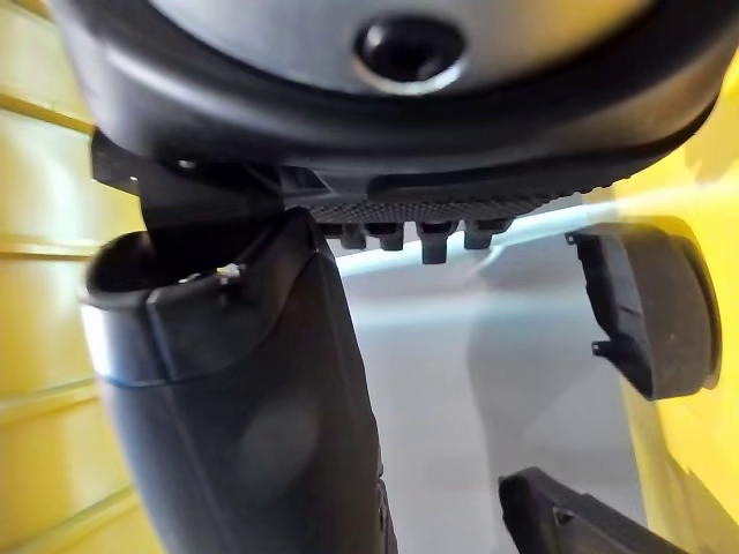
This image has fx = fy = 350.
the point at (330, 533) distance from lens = 8 centimeters
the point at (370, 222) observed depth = 9 centimeters
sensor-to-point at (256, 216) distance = 7 centimeters
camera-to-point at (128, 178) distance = 6 centimeters
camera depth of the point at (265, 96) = 5 centimeters
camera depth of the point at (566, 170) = 6 centimeters
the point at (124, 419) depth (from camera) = 6 centimeters
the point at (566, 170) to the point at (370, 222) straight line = 5 centimeters
